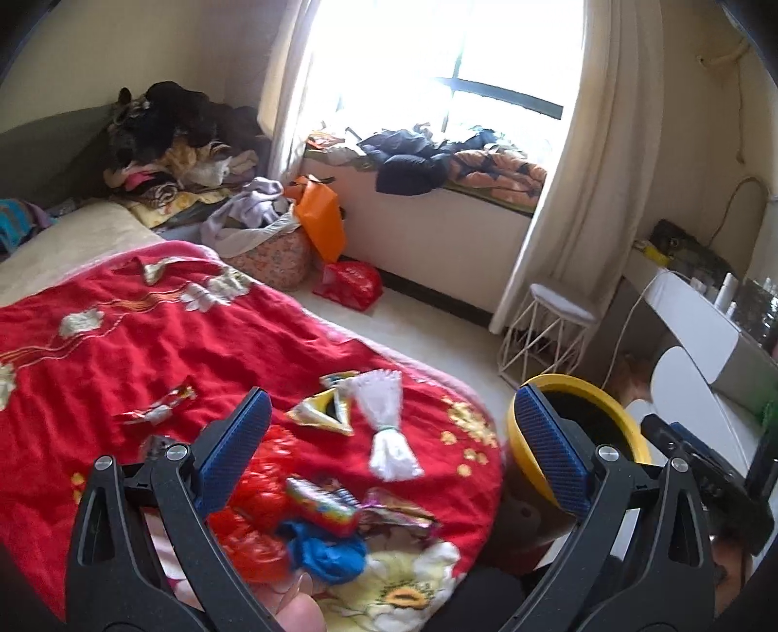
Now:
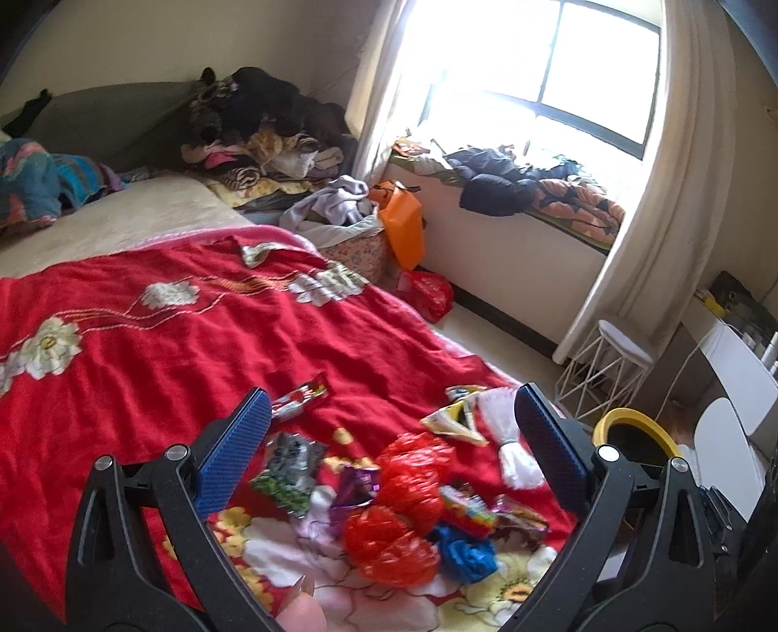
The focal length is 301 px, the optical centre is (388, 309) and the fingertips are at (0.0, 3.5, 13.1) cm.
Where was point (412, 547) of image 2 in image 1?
[246, 541]
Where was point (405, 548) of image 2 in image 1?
[239, 541]
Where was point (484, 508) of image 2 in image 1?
[348, 503]
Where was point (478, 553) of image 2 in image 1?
[334, 551]
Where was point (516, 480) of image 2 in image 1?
[384, 470]
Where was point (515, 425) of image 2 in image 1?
[393, 410]
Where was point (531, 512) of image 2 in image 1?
[410, 505]
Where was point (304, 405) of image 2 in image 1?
[172, 407]
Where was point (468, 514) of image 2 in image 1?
[319, 509]
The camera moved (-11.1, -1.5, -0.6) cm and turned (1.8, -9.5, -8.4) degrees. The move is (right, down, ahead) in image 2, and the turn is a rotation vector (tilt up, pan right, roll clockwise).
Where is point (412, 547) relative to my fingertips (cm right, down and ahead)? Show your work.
Match in image 1: (246, 541)
Lens distortion: too large to triangulate
Depth by eye: about 15.8 cm
Right of the camera: about 1.6 cm
Down from the camera: about 16.4 cm
Offset = (right, down, depth) - fingertips = (1.6, 16.4, 15.8) - (0.0, 3.5, 13.1) = (1.6, 12.9, 2.7) cm
Would the fingertips close on that exact spot? no
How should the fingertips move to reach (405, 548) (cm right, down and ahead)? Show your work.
Match in image 1: (239, 541)
Lens distortion: too large to triangulate
Depth by eye: about 15.6 cm
Right of the camera: about 1.1 cm
Down from the camera: about 16.2 cm
Offset = (right, down, depth) - fingertips = (1.1, 16.2, 15.6) - (0.0, 3.5, 13.1) = (1.1, 12.7, 2.5) cm
Would the fingertips close on that exact spot? no
